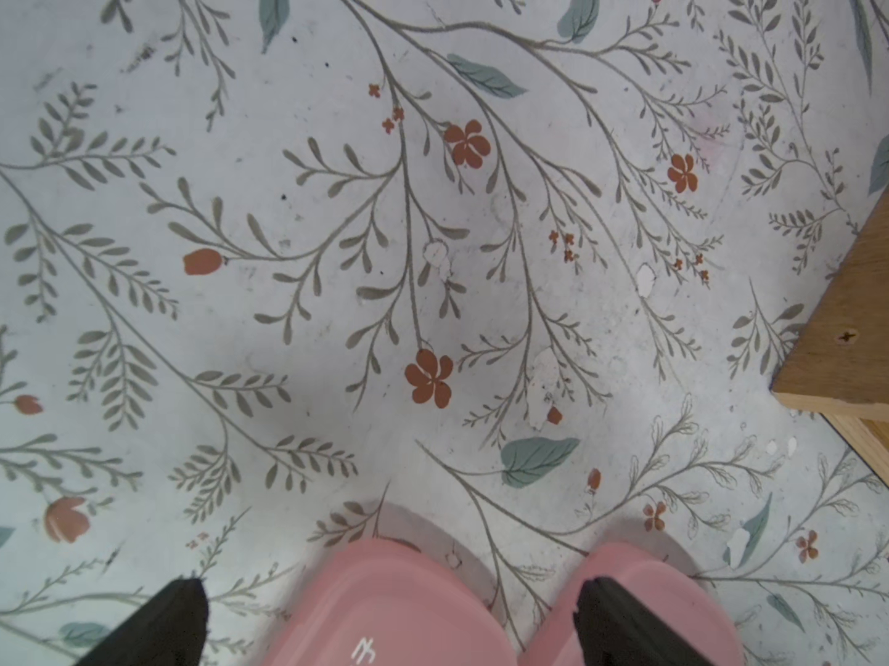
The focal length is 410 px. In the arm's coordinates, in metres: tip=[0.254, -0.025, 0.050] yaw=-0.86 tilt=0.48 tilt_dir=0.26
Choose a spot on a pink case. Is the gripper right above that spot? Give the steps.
Pink case: pixel (392, 660)
Spot straight below the gripper: (374, 521)
Error right in the image ≈ 0.002 m
Error up in the image ≈ -0.032 m
Image right, in the arm's axes = (cos(yaw), sin(yaw)) = (cos(-0.86), sin(-0.86)) = (0.652, -0.758)
Image up, in the arm's axes = (-sin(yaw), cos(yaw)) = (0.758, 0.652)
Move = error right × image right + error up × image up = 0.002 × (0.652, -0.758) + (-0.032) × (0.758, 0.652) = (-0.023, -0.022) m
New position = tip + move = (0.254, -0.025) + (-0.023, -0.022) = (0.231, -0.047) m
Length of the move = √((-0.023)² + (-0.022)²) = 0.032 m
Lined up (within 0.02 m)? 0.032 ≥ 0.02, so no
